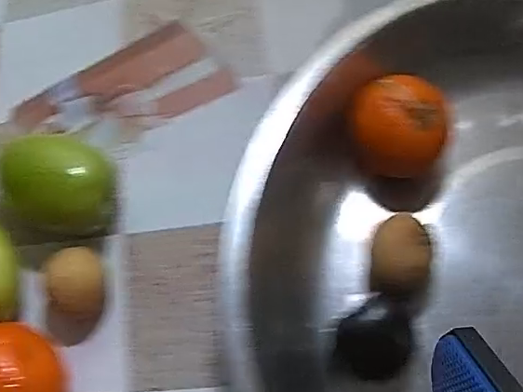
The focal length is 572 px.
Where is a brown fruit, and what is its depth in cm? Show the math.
Position in the image: (401, 252)
Endpoints: (401, 213), (401, 298)
Apparent span = 298 - 213 = 85 px
True span: about 2.8 cm
Distance = focal length * true span / apparent span = 572 * 2.8 / 85 = 18.8 cm
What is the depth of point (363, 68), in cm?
20.3
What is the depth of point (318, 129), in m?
0.200
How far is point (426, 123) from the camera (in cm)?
18.3
